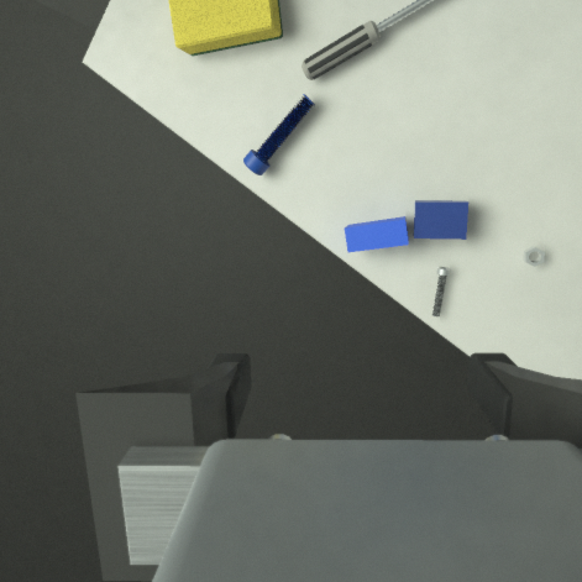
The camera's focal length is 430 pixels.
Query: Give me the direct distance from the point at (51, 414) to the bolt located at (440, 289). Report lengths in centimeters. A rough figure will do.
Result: roughly 167 cm
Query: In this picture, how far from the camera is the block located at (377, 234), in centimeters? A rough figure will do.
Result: roughly 40 cm
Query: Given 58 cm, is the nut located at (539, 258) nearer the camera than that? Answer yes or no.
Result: yes
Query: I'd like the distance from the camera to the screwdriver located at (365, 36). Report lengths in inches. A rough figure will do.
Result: roughly 15 in
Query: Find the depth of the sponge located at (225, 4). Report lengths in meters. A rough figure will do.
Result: roughly 0.38 m
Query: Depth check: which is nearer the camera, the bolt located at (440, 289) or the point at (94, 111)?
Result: the bolt located at (440, 289)
